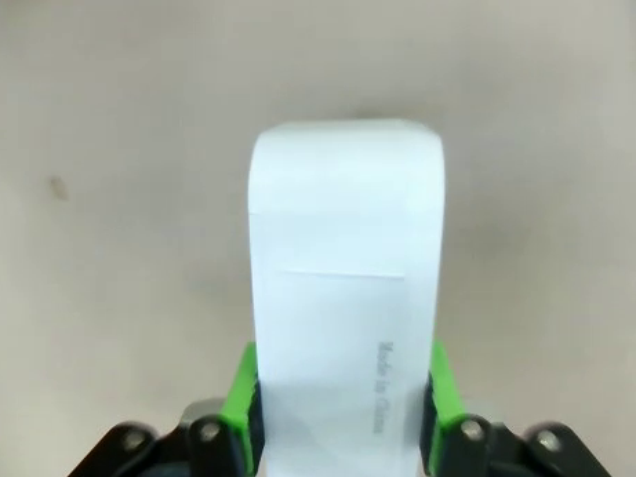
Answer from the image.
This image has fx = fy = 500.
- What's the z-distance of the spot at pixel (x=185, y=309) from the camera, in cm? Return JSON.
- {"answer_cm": 28.5}
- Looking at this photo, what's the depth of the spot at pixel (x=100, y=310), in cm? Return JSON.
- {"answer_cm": 29.4}
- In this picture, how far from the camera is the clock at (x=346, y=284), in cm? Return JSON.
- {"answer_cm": 11.4}
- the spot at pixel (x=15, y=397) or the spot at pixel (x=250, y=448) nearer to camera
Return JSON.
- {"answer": "spot at pixel (x=250, y=448)"}
